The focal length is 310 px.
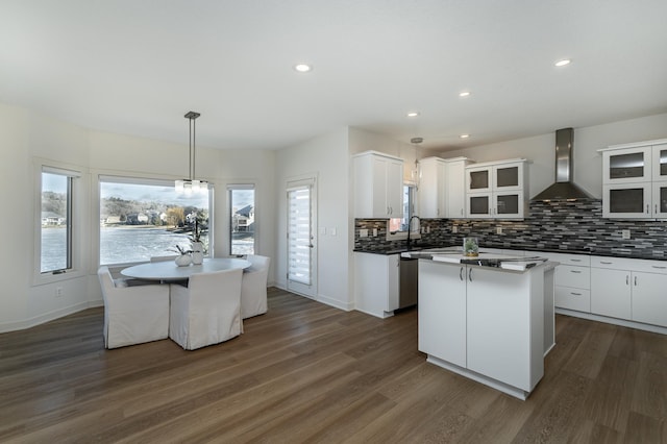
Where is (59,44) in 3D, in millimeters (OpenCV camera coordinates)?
(-2150, -1396, 2447)

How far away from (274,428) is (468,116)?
13.5 feet

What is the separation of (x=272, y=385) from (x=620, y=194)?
4925mm

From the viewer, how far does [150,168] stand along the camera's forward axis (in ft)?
17.3

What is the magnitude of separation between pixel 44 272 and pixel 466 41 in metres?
5.61

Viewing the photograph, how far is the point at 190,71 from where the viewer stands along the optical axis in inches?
114

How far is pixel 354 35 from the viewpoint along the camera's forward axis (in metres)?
2.33

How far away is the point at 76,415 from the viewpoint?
7.20 feet

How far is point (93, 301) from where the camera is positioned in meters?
4.79

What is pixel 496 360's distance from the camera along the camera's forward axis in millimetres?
2510

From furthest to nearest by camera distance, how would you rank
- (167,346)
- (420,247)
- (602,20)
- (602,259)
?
(420,247) → (602,259) → (167,346) → (602,20)

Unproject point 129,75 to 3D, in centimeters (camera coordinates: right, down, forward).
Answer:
(-196, -141, 299)

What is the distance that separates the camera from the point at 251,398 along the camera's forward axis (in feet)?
7.90

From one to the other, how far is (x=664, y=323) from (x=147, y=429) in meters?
5.39

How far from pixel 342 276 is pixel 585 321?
3315 millimetres

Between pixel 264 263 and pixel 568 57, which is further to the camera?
pixel 264 263

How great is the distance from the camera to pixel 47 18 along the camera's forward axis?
7.02 feet

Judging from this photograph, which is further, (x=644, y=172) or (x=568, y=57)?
(x=644, y=172)

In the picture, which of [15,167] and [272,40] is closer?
[272,40]

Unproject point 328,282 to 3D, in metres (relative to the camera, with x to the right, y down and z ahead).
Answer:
(-0.07, 0.97, 4.96)

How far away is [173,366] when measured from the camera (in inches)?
116

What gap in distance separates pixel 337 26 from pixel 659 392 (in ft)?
12.3

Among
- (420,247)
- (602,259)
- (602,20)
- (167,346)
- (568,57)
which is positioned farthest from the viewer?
(420,247)
